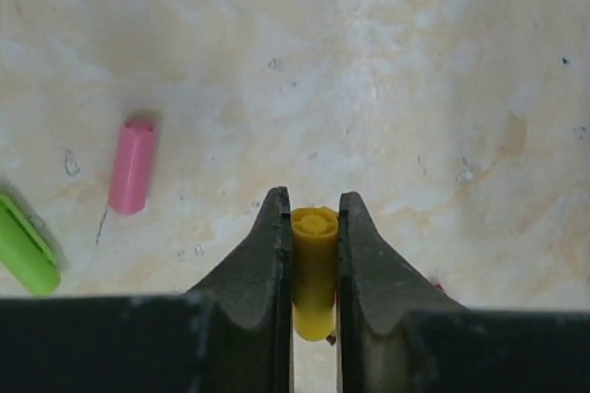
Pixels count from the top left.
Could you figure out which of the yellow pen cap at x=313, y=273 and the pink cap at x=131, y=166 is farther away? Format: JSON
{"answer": "pink cap"}
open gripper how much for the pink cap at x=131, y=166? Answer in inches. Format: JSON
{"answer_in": 0.5}
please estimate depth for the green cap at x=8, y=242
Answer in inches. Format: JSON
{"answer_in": 6.9}
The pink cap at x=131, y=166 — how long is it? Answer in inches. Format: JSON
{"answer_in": 1.4}
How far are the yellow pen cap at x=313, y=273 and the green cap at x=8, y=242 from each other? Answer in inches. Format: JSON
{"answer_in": 4.6}
